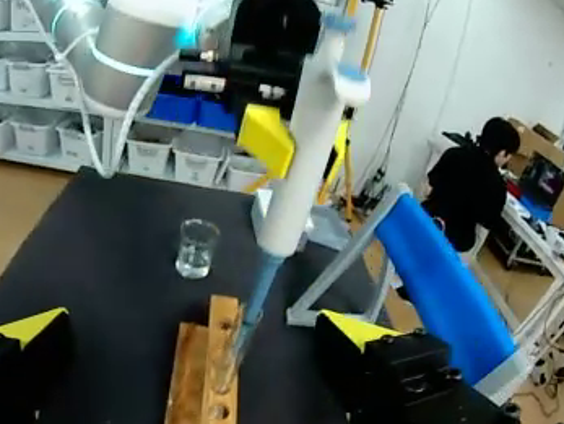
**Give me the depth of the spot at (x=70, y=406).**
approximately 0.30 metres

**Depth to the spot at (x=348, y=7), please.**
approximately 1.56 metres

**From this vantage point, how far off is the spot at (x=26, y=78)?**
approximately 1.50 metres

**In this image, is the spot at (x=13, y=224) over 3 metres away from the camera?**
no

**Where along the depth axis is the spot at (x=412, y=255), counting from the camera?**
approximately 0.37 metres

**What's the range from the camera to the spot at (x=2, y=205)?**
approximately 1.50 metres

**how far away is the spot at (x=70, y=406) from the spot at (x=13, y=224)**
approximately 1.63 metres

